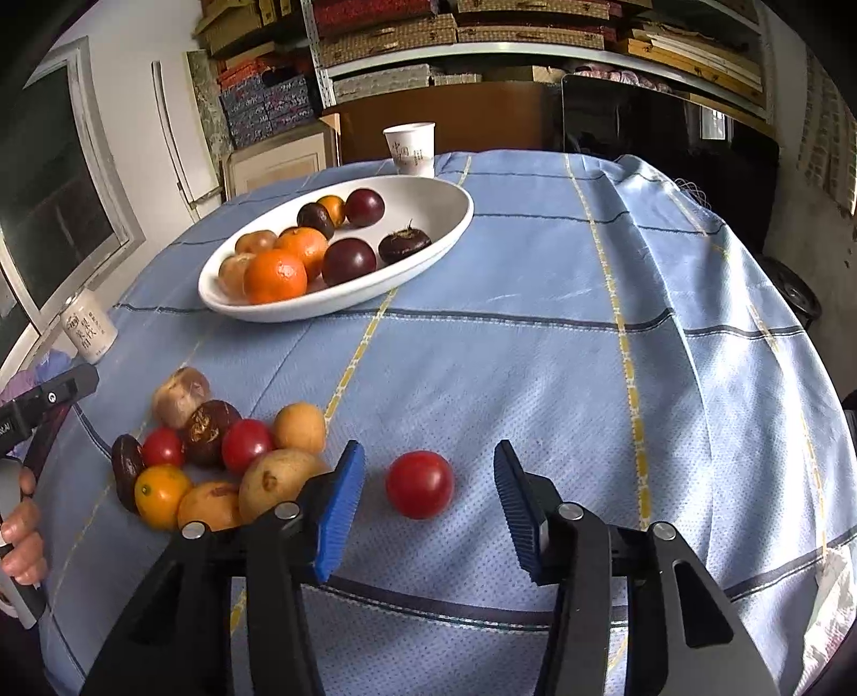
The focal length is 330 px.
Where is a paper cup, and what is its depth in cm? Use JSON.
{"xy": [412, 141], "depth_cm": 37.0}
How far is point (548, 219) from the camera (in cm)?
29.2
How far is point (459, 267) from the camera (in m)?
0.24
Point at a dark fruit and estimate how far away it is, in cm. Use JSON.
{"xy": [349, 259], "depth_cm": 20.4}
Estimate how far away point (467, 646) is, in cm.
8.8
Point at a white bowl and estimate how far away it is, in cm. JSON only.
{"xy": [435, 206], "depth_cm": 29.7}
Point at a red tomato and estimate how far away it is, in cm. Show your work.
Pixel: (421, 482)
Opposite edges: (385, 485), (453, 485)
Size in pixels = 453 − 385 = 68 px
True size ≈ 2.6 cm
Distance from the camera = focal length × true size ÷ size in pixels = 330 × 2.6 ÷ 68 = 12.6 cm
